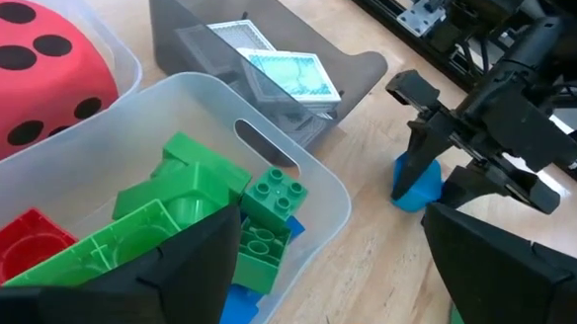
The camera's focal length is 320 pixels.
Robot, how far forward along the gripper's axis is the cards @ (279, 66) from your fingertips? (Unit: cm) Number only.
22

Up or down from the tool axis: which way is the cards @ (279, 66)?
up

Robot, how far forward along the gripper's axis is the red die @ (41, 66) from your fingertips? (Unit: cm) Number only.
7

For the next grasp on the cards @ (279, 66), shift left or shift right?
left

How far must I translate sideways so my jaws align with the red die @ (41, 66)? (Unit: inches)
left 6

